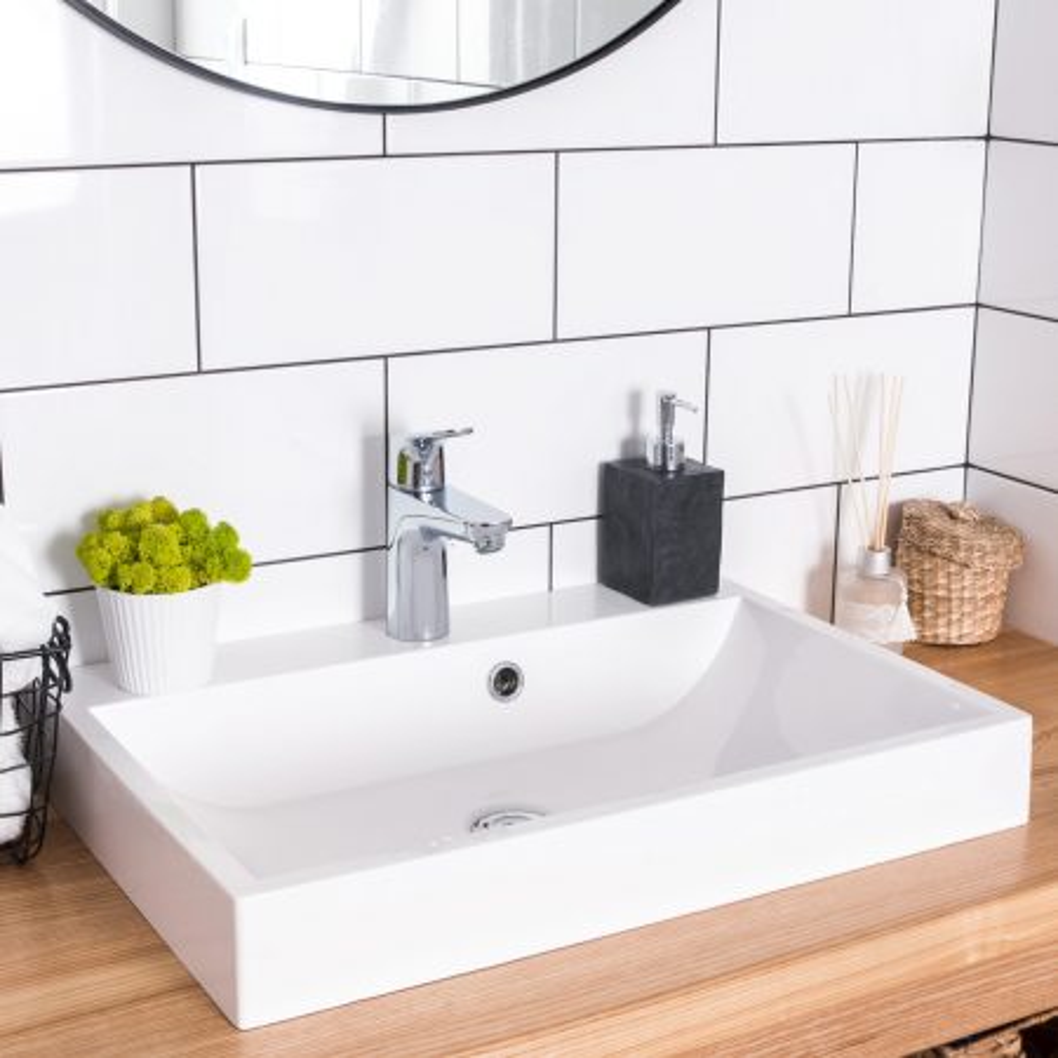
For the log: distance between the black soap dispenser located at [661, 520] and the white plant pot located at [161, 638], in centimeters?
Answer: approximately 41 centimeters
Distance of the white plant pot located at [161, 638] from the lens, in centimeters?
Answer: approximately 202 centimeters
How far off is the sink basin located at [516, 791] from whoever took this picture, in centimeters?
Answer: approximately 212 centimeters
How far from the camera would you say the reed diffuser located at [873, 558] is, in centimeters?
Answer: approximately 231 centimeters
I'd like to know which is nearer the camera: the wicker basket located at [955, 570] or the surface at [123, 116].
Answer: the surface at [123, 116]
From this vantage point, how far off is the black soap dispenser located at [661, 520], in centimeters?
Answer: approximately 221 centimeters
